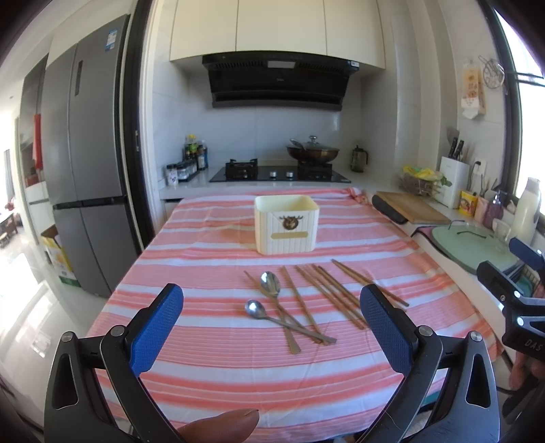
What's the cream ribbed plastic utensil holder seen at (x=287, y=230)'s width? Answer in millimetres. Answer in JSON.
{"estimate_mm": 163}
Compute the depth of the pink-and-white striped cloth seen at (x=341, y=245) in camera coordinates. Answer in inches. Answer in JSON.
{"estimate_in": 23.5}
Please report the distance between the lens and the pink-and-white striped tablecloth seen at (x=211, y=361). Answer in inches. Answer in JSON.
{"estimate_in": 10.7}
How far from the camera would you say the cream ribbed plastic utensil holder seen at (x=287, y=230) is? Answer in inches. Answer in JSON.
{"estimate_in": 20.8}
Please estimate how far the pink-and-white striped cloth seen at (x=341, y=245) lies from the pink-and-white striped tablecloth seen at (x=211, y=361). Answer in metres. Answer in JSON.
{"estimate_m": 0.469}
